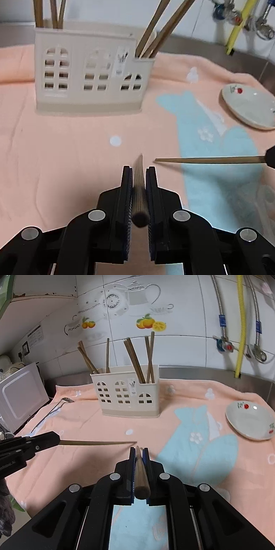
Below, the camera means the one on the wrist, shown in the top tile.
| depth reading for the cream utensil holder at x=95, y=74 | 0.310 metres |
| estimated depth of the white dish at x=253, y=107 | 0.511 metres |
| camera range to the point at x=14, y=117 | 0.308 metres |
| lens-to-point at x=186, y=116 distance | 0.425 metres |
